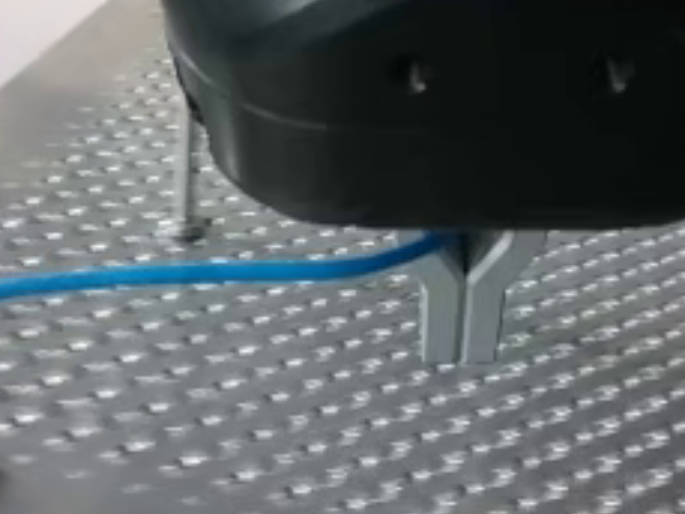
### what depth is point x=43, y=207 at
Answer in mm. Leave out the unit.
423

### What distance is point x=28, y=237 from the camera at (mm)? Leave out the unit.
405

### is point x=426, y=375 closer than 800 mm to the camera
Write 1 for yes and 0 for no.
1

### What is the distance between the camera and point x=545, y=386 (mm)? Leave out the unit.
373

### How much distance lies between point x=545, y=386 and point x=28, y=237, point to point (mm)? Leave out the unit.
232

